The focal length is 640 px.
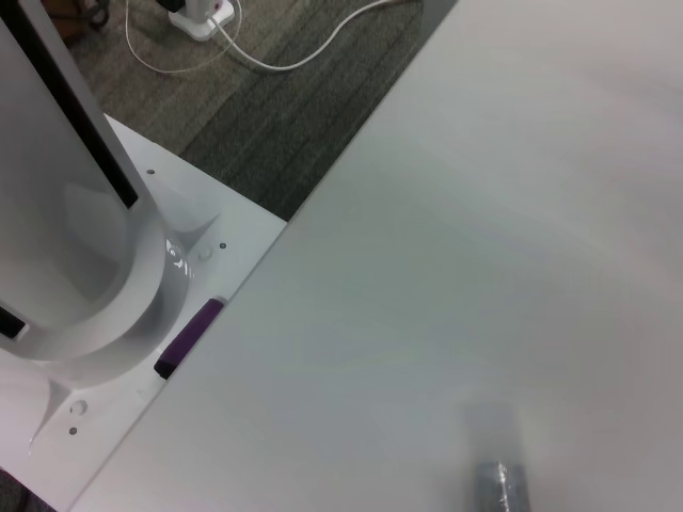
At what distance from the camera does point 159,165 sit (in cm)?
80.9

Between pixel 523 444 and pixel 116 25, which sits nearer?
pixel 523 444

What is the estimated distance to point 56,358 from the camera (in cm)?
60.8

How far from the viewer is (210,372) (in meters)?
0.206

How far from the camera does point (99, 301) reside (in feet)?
2.045

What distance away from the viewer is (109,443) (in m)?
0.685

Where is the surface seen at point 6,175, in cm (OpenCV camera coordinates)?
(-23.6, -5.7, 45.1)

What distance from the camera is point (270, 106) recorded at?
114.0 centimetres

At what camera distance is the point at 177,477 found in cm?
19.4

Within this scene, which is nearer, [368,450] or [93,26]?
[368,450]

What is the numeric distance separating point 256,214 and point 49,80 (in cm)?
35.2

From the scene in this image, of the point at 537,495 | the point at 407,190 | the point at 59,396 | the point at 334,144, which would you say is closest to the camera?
the point at 537,495

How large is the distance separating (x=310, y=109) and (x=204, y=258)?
0.469 m

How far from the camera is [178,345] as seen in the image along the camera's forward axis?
703 millimetres

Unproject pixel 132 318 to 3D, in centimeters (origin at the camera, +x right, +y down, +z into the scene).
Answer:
(-21.5, 6.1, 64.9)

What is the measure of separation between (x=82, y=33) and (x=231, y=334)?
1.175m

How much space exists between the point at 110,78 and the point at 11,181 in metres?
0.780

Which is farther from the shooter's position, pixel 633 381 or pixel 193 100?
pixel 193 100

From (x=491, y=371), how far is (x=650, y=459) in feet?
0.171

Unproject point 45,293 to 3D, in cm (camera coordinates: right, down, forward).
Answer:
(-25.9, 3.1, 55.6)

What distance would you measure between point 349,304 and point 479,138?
0.267ft

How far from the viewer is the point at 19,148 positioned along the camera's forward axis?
0.451m

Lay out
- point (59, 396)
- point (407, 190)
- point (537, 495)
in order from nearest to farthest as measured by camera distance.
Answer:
point (537, 495), point (407, 190), point (59, 396)
